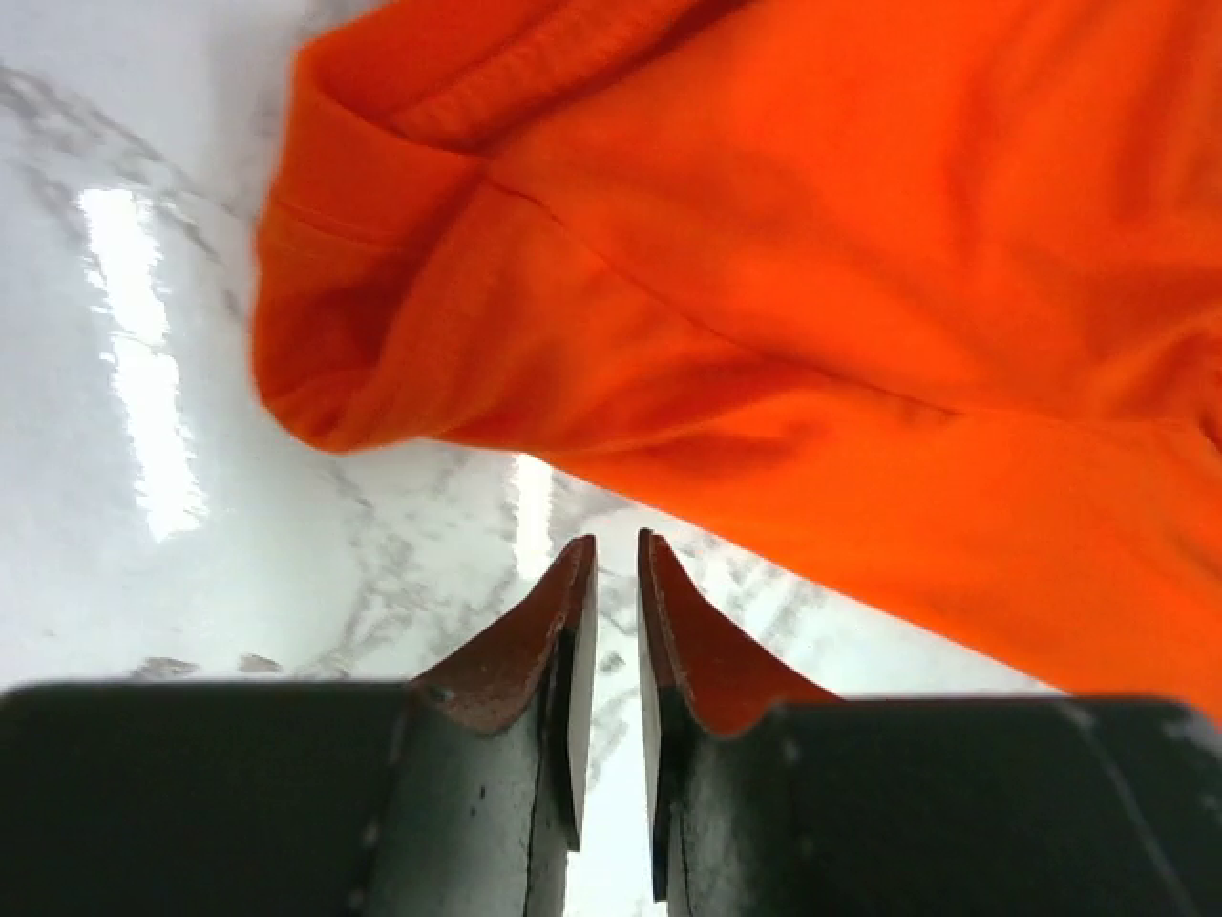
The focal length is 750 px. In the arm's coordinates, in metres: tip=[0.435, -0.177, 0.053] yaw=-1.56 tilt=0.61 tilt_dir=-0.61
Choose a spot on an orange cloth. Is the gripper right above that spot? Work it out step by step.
Orange cloth: at (846, 281)
Spot straight below the gripper: (553, 480)
Gap right in the picture ≈ 0.069 m
Gap up in the picture ≈ 0.045 m
Picture right, in the arm's axes = (cos(yaw), sin(yaw)) = (cos(-1.56), sin(-1.56)) = (0.011, -1.000)
Picture up, in the arm's axes = (-sin(yaw), cos(yaw)) = (1.000, 0.011)
Move = gap right × picture right + gap up × picture up = 0.069 × (0.011, -1.000) + 0.045 × (1.000, 0.011) = (0.046, -0.069) m
Goal = tip + move = (0.435, -0.177) + (0.046, -0.069) = (0.481, -0.246) m
Length of the move = √(0.046² + (-0.069)²) = 0.083 m
Lined up (within 0.02 m)? 0.083 ≥ 0.02, so no
